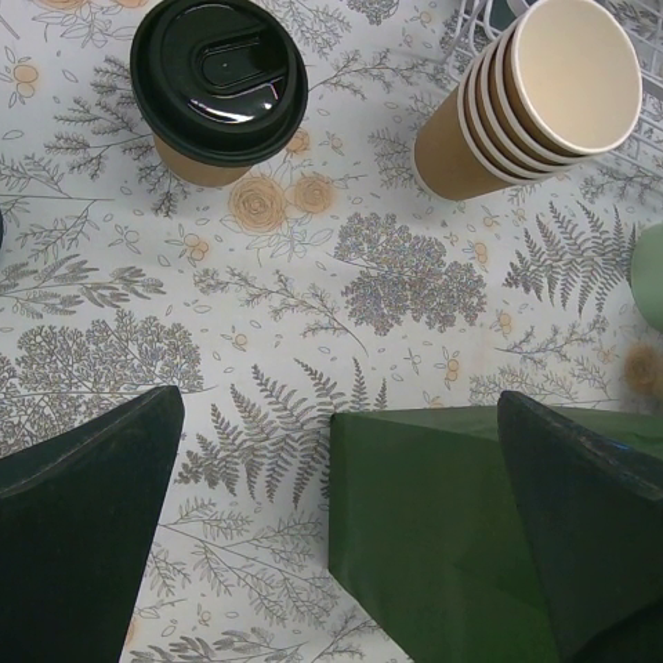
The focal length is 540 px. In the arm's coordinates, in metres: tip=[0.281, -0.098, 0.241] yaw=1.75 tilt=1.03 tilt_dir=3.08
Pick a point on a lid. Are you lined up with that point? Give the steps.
Lid: pixel (220, 79)
Spot straight below the gripper: (212, 395)
Offset right in the image ≈ -0.019 m
Offset up in the image ≈ 0.154 m
Image right, in the arm's axes = (cos(yaw), sin(yaw)) = (cos(1.75), sin(1.75)) = (-0.178, 0.984)
Image up, in the arm's axes = (-sin(yaw), cos(yaw)) = (-0.984, -0.178)
Move = offset right × image right + offset up × image up = -0.019 × (-0.178, 0.984) + 0.154 × (-0.984, -0.178) = (-0.148, -0.046) m
Target = tip + move = (0.281, -0.098) + (-0.148, -0.046) = (0.133, -0.144) m
Length of the move = √((-0.148)² + (-0.046)²) = 0.155 m
Lined up (within 0.02 m)? 0.155 ≥ 0.02, so no
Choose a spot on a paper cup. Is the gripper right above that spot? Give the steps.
Paper cup: pixel (572, 62)
Spot straight below the gripper: (212, 395)
Offset right in the image ≈ 0.161 m
Offset up in the image ≈ 0.181 m
Image right, in the arm's axes = (cos(yaw), sin(yaw)) = (cos(1.75), sin(1.75)) = (-0.178, 0.984)
Image up, in the arm's axes = (-sin(yaw), cos(yaw)) = (-0.984, -0.178)
Move = offset right × image right + offset up × image up = 0.161 × (-0.178, 0.984) + 0.181 × (-0.984, -0.178) = (-0.207, 0.126) m
Target = tip + move = (0.281, -0.098) + (-0.207, 0.126) = (0.074, 0.028) m
Length of the move = √((-0.207)² + 0.126²) = 0.242 m
Lined up (within 0.02 m)? 0.242 ≥ 0.02, so no
